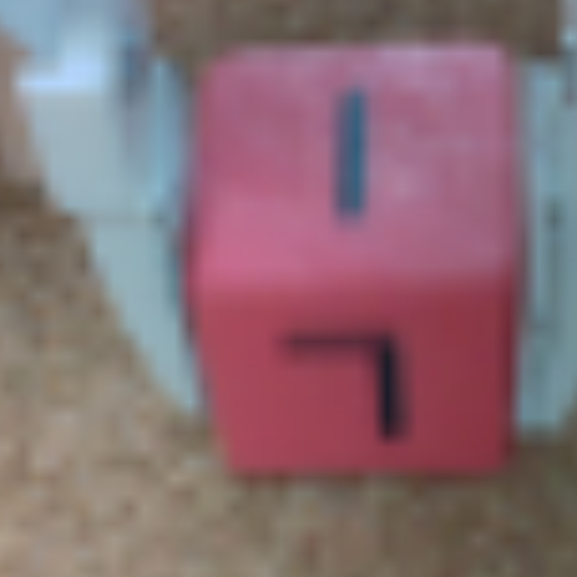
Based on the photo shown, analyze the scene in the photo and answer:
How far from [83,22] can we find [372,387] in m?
0.049

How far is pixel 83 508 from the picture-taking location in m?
0.196

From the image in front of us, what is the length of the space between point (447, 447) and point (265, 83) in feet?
0.152

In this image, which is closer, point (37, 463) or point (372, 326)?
point (372, 326)

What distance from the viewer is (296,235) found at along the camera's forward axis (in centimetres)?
17.0

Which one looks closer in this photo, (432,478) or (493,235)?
(493,235)

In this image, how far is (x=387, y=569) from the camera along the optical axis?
0.182 m

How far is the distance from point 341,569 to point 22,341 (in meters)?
0.057

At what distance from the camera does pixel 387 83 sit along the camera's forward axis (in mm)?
179

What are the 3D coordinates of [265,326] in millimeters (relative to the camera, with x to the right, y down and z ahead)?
(-2, 4, 167)

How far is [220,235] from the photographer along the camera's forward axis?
0.171 meters

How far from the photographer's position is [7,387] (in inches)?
8.25

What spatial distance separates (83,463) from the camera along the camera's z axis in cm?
20.0

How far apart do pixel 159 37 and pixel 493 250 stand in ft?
0.313

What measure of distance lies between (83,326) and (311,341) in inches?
2.15

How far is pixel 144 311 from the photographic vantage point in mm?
184

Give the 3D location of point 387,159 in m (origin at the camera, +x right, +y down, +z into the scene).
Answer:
(0.011, -0.014, 0.173)

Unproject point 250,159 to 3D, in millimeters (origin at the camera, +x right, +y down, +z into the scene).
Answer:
(-4, -14, 176)

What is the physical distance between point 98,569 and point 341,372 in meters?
0.042

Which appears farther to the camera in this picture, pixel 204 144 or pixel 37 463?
pixel 37 463

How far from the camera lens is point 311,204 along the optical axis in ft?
0.562
